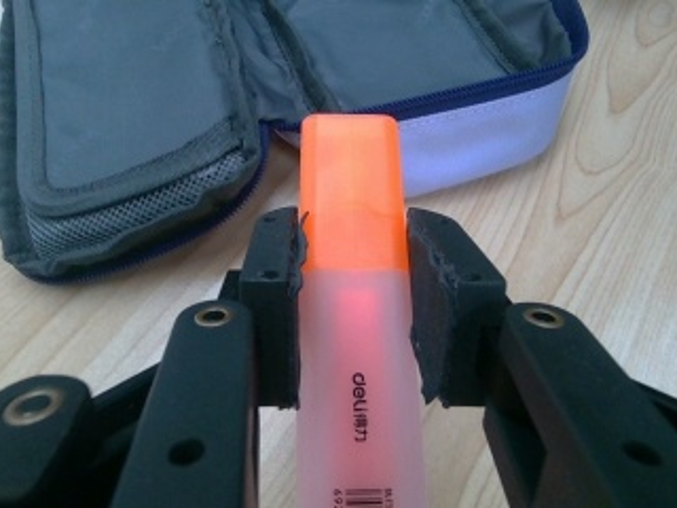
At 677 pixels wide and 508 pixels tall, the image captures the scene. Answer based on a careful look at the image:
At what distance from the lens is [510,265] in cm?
17.2

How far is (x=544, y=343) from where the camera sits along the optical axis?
68 millimetres

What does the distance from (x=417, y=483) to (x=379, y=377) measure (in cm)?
2.0

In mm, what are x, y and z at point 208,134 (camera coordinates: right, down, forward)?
(-45, -41, 157)

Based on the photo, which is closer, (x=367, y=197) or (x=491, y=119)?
(x=367, y=197)

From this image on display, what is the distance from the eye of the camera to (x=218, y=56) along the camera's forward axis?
0.559 feet

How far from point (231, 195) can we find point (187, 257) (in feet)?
0.111

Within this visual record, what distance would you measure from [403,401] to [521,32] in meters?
0.200

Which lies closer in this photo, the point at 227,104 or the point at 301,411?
the point at 301,411

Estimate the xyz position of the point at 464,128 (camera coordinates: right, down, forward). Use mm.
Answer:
(45, -45, 165)

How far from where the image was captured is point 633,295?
0.169 meters

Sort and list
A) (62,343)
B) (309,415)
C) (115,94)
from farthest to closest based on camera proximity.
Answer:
(115,94), (62,343), (309,415)

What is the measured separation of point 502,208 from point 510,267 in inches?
1.04

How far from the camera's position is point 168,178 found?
0.500 ft

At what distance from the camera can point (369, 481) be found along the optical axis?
8.3 cm

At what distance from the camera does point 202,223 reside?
6.06 inches

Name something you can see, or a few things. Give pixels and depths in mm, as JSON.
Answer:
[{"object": "orange highlighter", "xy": [354, 263], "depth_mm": 96}]

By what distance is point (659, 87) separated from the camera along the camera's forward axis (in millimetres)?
224
